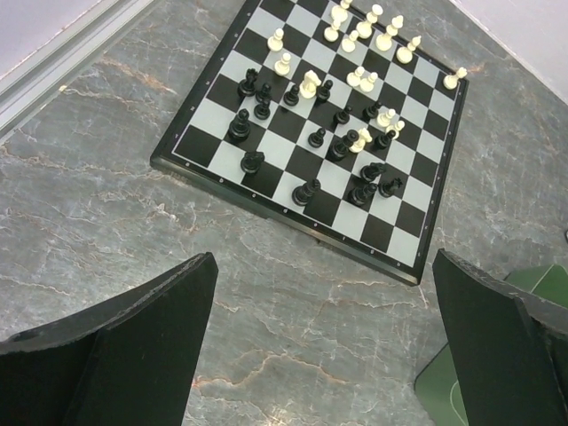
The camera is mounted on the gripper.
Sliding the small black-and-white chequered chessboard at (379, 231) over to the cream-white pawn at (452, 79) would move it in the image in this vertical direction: up.
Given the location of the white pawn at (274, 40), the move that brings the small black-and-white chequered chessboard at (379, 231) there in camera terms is 106 mm to the left, 194 mm up and 1 mm back.
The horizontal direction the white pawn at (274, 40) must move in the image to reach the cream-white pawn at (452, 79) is right.
